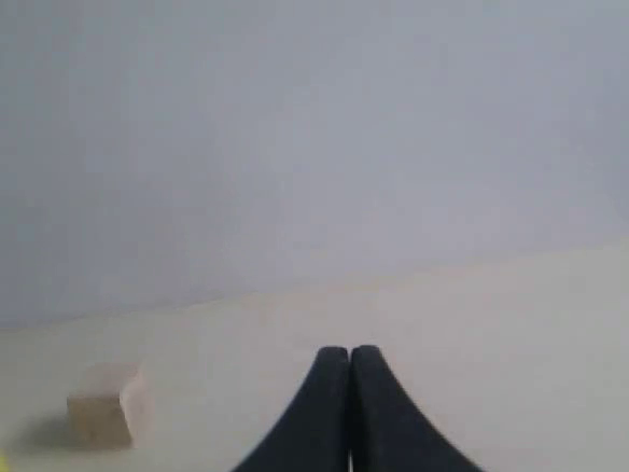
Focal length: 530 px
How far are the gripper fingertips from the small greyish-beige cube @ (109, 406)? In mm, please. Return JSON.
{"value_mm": 409}
